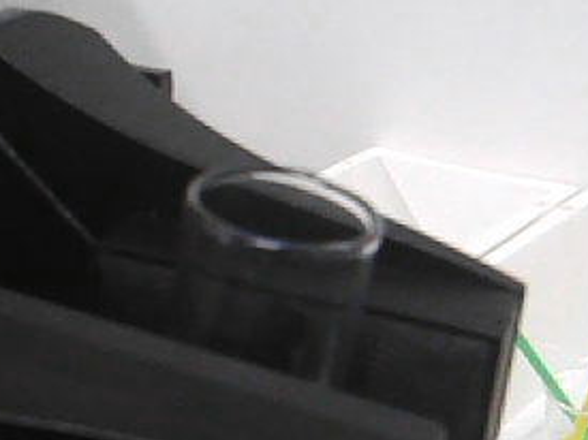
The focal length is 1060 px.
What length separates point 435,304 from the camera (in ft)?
0.39

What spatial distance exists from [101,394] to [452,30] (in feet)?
2.12

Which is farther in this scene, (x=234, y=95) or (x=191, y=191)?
(x=234, y=95)

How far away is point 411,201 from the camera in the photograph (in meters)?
0.75

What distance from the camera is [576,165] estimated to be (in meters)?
0.68

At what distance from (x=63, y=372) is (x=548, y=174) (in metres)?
0.64

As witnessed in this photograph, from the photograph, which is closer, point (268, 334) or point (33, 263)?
point (268, 334)

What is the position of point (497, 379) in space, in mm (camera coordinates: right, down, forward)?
(22, 18, 117)

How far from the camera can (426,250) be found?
0.12m

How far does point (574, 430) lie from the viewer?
56.1cm

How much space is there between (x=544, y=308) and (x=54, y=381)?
552 mm

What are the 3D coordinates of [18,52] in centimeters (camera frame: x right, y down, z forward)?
(-3.5, -2.1, 13.2)

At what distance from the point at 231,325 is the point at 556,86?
59.8 centimetres

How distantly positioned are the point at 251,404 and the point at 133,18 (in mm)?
848

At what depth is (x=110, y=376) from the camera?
8.8cm

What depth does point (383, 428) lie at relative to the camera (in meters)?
0.09

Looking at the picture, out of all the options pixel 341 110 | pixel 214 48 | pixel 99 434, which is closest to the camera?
pixel 99 434

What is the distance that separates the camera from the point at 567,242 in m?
0.63

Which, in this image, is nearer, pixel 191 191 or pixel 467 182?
pixel 191 191

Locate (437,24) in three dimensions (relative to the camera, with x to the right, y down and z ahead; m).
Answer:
(0.092, -0.127, 0.712)

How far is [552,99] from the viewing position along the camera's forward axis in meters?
0.68

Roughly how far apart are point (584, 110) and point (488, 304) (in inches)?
22.45

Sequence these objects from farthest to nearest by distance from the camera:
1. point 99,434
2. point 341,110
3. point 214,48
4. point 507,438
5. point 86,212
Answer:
1. point 214,48
2. point 341,110
3. point 507,438
4. point 86,212
5. point 99,434
